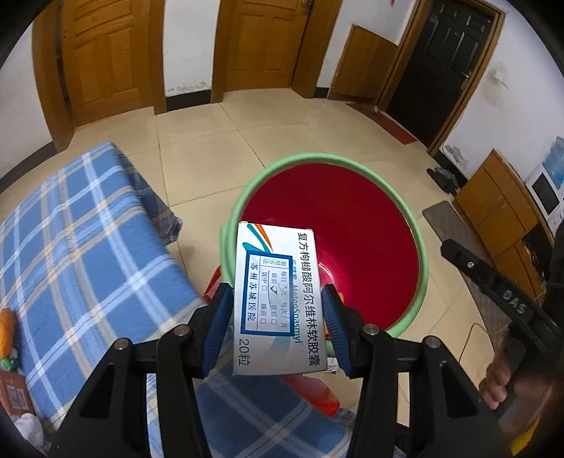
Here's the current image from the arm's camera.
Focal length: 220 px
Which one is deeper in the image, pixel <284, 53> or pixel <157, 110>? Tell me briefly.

Pixel <284, 53> is more distant.

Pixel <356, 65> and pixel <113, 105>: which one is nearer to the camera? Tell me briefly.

Pixel <113, 105> sits closer.

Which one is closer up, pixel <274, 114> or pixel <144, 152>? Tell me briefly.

Pretty sure it's pixel <144, 152>.

